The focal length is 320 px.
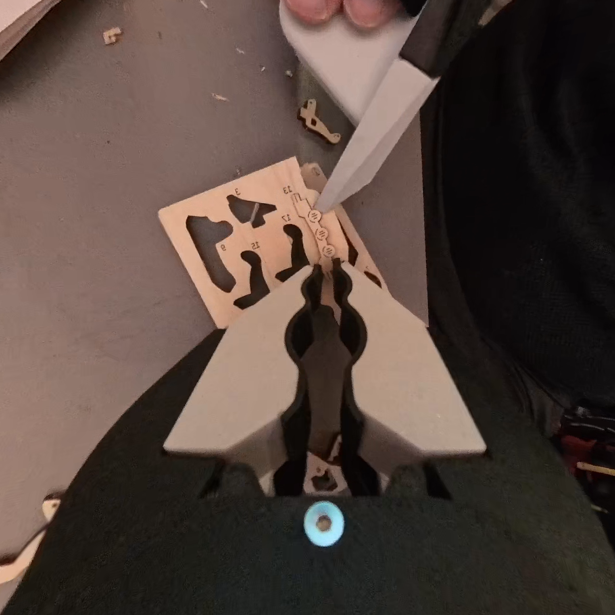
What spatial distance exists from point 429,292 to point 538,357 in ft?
0.37

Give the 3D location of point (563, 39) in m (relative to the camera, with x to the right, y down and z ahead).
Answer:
(0.154, -0.160, 0.180)

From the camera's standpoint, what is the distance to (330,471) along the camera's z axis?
0.18m

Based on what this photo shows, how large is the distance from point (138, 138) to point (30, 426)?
11.5 cm

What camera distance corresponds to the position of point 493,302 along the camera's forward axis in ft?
0.82

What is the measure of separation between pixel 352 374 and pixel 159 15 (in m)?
0.17

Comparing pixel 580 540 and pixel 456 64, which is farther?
pixel 456 64

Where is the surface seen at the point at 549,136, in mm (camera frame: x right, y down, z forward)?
(153, -108, 192)

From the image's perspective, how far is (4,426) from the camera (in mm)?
117

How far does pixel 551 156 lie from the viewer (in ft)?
0.63

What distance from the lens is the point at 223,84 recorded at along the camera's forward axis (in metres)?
0.15

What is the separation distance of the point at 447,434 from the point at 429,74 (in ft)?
0.35

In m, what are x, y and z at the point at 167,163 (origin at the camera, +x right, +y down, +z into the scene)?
(-0.059, -0.062, 0.142)

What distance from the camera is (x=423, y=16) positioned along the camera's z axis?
0.301 ft

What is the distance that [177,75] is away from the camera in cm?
14.3

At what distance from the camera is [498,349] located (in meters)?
0.27

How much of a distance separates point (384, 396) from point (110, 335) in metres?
0.11

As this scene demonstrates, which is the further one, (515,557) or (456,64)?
(456,64)

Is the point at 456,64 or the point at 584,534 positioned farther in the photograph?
the point at 456,64

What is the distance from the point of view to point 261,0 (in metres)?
0.16

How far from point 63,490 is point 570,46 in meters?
0.33
